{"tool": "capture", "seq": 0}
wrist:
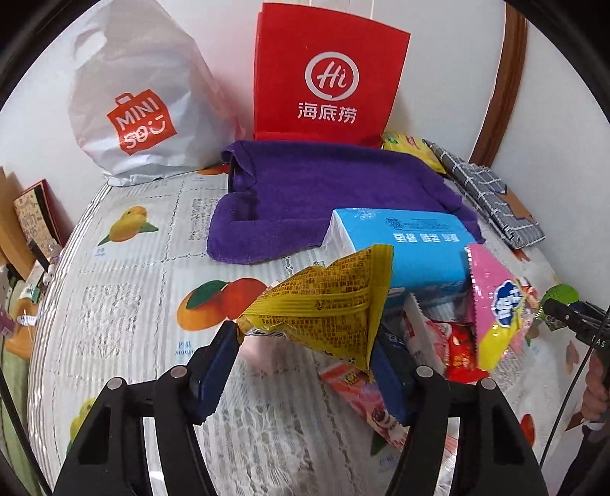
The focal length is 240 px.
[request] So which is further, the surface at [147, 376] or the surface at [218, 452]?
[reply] the surface at [147, 376]
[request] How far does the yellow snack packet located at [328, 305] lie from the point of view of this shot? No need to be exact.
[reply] 0.10 m
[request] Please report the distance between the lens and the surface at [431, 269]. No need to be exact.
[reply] 0.16 m
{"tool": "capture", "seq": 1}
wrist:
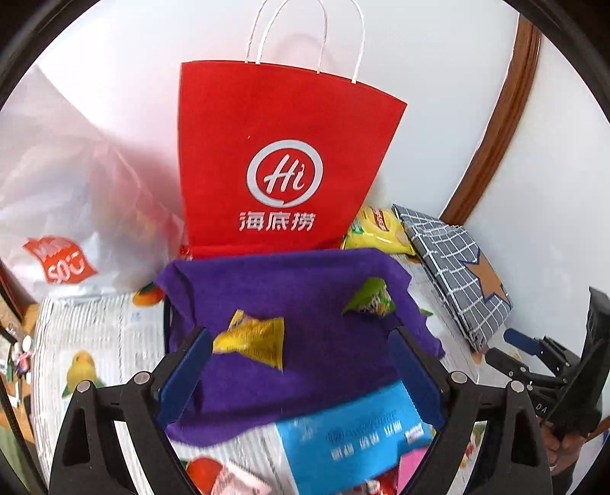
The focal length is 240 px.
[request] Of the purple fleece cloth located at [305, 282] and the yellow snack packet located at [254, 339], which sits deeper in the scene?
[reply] the purple fleece cloth
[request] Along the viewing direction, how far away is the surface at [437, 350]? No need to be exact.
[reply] 0.27 m
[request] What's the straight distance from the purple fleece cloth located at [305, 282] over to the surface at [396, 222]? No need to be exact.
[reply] 0.25 m
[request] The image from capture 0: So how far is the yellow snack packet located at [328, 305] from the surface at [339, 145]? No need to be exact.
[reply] 0.34 m
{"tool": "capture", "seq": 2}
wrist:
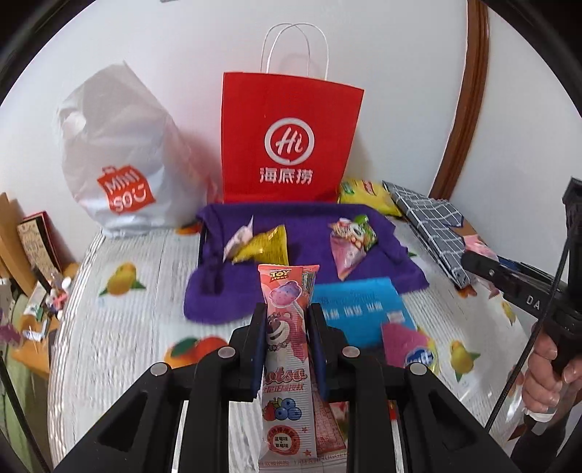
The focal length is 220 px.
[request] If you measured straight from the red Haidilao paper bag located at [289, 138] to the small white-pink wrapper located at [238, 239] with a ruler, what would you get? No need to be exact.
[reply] 0.19 m
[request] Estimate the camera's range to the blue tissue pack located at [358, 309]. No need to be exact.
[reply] 0.23 m
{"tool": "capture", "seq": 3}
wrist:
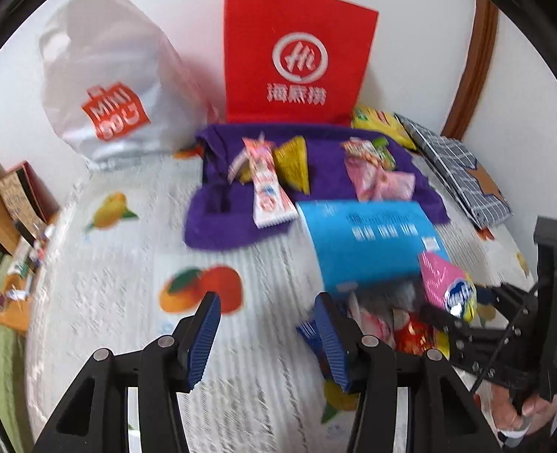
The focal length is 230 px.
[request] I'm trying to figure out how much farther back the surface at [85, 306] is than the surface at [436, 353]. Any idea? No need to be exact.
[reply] 0.11 m
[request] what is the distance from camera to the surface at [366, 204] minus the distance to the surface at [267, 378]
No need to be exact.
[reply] 0.06 m
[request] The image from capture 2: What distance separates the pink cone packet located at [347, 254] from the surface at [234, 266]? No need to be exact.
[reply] 0.17 m
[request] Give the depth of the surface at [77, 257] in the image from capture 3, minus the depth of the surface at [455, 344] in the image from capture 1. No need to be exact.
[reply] -0.13 m
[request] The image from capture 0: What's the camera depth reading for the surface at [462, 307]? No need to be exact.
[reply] 0.21 m
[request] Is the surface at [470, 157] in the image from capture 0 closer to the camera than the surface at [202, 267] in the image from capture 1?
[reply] no
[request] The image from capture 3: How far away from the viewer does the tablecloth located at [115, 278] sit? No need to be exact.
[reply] 0.19 m
